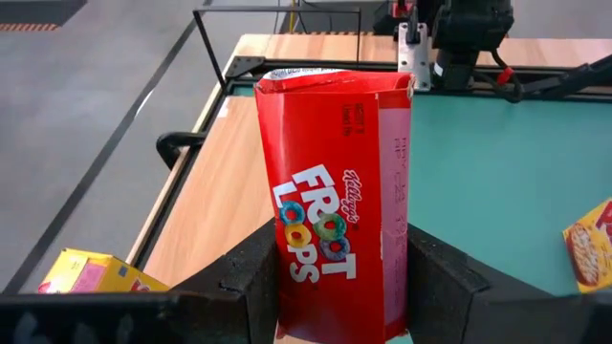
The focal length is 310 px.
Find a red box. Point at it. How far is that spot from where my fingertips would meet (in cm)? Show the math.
Where the fingertips would meet: at (337, 229), depth ≈ 11.0 cm
Red box: at (335, 113), depth ≈ 7.2 cm
Forward = object depth - fingertip depth = 7.2 - 11.0 = -3.8 cm
Right of the fingertips ≈ -0.4 cm
Down from the fingertips ≈ -3.3 cm
Distance = √(forward² + right² + down²) = √((-3.8)² + (-0.4)² + (-3.3)²) = 5.0 cm
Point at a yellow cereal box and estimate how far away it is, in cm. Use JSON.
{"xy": [587, 235], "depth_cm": 31.1}
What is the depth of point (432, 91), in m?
0.48
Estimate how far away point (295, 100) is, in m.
0.07
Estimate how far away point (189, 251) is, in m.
0.33
